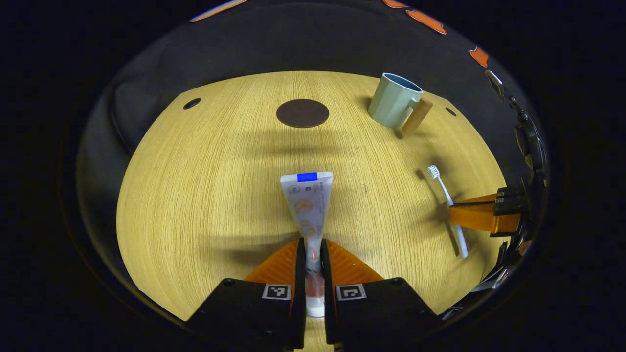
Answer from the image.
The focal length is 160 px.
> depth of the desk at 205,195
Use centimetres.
18.6 cm.
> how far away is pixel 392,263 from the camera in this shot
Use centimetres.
15.8 cm.
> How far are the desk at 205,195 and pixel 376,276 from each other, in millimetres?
228 mm.
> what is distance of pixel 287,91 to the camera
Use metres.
0.314 m.
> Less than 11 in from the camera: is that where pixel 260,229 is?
Yes.
